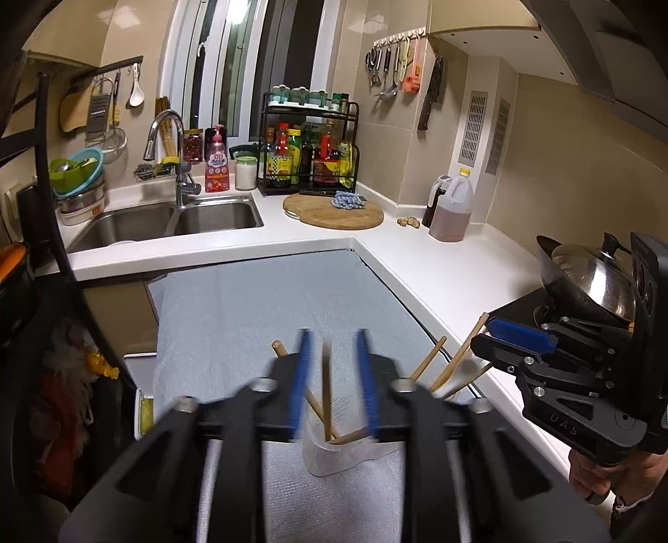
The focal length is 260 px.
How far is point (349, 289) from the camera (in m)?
0.577
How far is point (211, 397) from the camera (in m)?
0.315
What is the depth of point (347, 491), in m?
0.230
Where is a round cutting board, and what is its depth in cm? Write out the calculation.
Location: (334, 211)
Endpoints: (283, 208), (383, 218)
Apparent size = sqrt((383 - 283)^2 + (218 - 208)^2) = 100 px
Real size ≈ 33.3 cm
Distance from the camera = focal length * real size / apparent size = 260 * 33.3 / 100 = 86.6 cm
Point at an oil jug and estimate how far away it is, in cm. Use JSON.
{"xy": [452, 208], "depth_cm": 73.4}
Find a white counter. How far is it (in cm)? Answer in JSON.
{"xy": [438, 267], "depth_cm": 63.3}
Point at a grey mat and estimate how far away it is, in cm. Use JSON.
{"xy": [259, 309], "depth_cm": 48.9}
